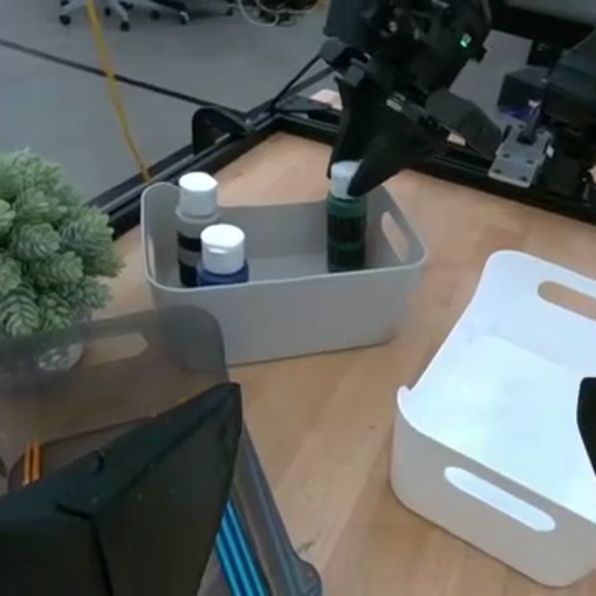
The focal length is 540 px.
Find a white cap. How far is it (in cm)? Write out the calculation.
Location: (222, 237)
Opposite edges: (222, 224), (222, 273)
Size in the image = 273 - 224 = 49 px
Actual size ≈ 3.1 cm
Depth = focal length * actual size / size in the image = 540 * 3.1 / 49 = 34.2 cm
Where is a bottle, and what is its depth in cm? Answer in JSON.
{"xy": [346, 207], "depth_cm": 43.1}
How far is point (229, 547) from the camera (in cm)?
28.3
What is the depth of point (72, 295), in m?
0.31
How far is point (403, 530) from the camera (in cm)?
31.2
